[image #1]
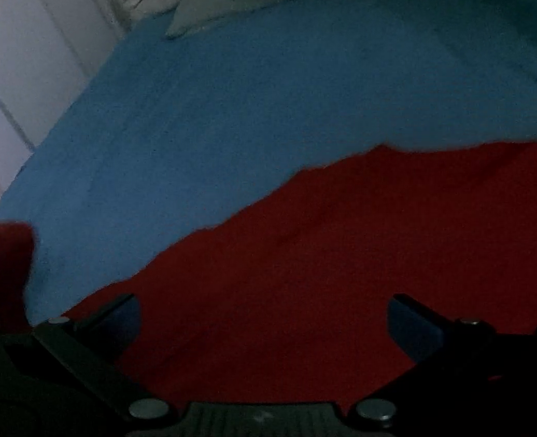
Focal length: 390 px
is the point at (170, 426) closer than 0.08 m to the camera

Yep

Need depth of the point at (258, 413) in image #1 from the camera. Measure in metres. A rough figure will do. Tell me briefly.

0.06 m or so.

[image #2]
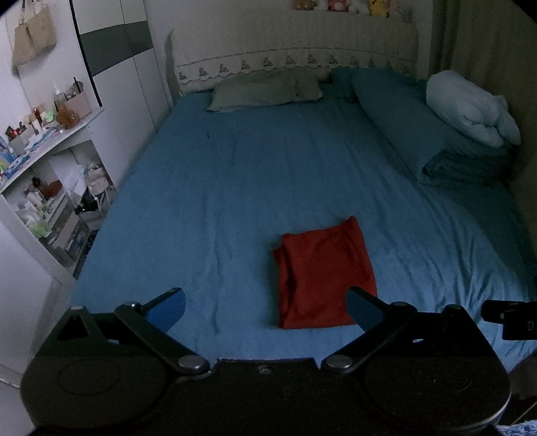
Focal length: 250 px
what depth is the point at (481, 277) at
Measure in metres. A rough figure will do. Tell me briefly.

It's roughly 0.50 m from the lens.

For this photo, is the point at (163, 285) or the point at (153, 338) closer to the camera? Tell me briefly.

The point at (153, 338), by the look of it.

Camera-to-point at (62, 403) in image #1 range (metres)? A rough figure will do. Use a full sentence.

The camera is 0.06 m from the point at (62, 403) in image #1.

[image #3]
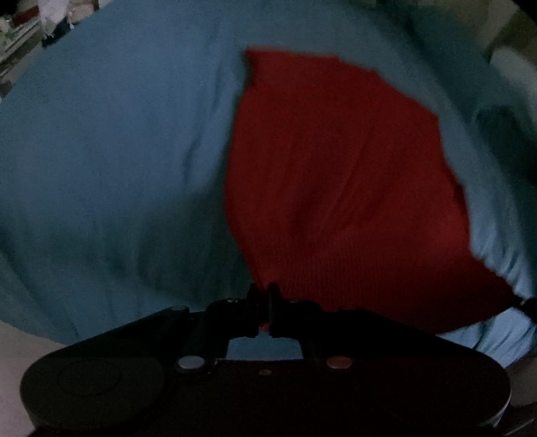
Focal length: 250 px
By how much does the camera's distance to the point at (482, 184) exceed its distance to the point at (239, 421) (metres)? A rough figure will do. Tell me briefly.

The gap is 0.39 m.

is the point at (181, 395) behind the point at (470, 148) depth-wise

Nope

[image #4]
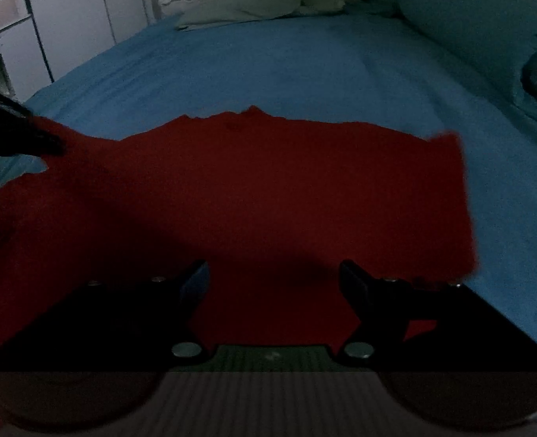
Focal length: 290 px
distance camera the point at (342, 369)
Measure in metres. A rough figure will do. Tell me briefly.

The point at (342, 369) sits about 0.05 m away.

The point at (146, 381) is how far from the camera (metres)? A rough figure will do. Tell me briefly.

0.05 m from the camera.

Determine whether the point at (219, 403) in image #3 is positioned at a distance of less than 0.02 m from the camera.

Nope

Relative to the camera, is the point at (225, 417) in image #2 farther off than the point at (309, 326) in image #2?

Nope

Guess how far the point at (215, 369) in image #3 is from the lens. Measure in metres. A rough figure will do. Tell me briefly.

Maybe 0.06 m.

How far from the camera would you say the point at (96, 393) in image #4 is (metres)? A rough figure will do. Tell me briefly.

About 0.04 m.

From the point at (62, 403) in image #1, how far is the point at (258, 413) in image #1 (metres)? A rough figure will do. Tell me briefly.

About 0.04 m apart.

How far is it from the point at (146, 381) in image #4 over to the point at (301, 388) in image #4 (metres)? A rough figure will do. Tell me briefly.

I get 0.03 m.

